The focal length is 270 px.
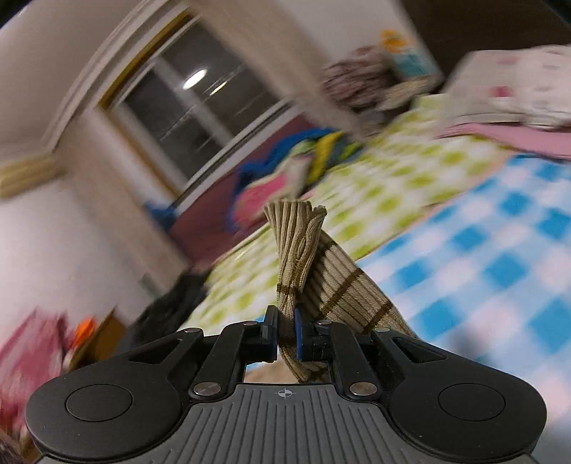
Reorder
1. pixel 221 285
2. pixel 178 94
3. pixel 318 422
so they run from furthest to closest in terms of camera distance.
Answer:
1. pixel 178 94
2. pixel 221 285
3. pixel 318 422

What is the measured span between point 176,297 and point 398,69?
6.385 feet

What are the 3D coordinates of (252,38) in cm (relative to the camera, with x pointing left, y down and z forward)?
(26.2, -161.7, 158.6)

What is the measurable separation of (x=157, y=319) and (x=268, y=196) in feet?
3.384

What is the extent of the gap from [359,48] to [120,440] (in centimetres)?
216.7

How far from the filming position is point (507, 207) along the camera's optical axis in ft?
1.044

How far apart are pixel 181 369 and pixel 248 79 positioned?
2.484m

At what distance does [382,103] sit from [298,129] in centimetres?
74.5

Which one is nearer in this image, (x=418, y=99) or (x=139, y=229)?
(x=418, y=99)

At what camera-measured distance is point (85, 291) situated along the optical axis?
1743mm

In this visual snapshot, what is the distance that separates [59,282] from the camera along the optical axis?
154.1 cm

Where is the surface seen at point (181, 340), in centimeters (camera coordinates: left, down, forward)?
(3.4, 3.0, 7.8)

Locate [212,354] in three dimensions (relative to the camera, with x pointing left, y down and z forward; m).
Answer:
(0.022, 0.032, 0.072)

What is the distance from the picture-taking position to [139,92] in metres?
2.047

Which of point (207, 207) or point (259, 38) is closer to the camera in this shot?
point (259, 38)

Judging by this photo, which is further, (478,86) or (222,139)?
(222,139)

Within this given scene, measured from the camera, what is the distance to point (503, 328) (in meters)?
0.199

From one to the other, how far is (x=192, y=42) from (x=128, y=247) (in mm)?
2043

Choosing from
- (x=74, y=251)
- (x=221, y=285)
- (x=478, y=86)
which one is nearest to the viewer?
(x=478, y=86)

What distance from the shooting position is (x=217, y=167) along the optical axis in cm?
219.2

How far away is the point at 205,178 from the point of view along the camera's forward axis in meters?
2.241

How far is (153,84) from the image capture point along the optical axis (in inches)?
79.57

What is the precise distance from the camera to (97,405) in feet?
0.134
